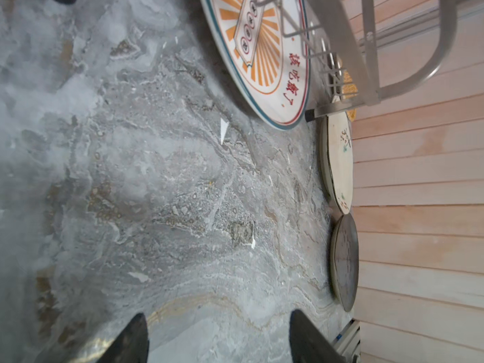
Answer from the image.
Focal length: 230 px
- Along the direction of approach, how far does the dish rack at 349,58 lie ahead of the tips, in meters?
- 0.117m
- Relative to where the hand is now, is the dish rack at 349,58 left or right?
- right
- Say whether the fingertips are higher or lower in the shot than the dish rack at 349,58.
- lower
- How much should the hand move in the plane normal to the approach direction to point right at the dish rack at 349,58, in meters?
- right by 0.092m, up by 0.094m
